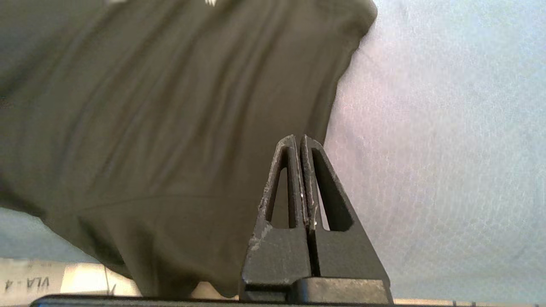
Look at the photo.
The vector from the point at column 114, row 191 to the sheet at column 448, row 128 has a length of 10.3 in.
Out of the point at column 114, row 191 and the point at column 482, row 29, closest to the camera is the point at column 114, row 191.
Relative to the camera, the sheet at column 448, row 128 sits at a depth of 8.7 in.
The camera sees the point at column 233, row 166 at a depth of 8.0 in.
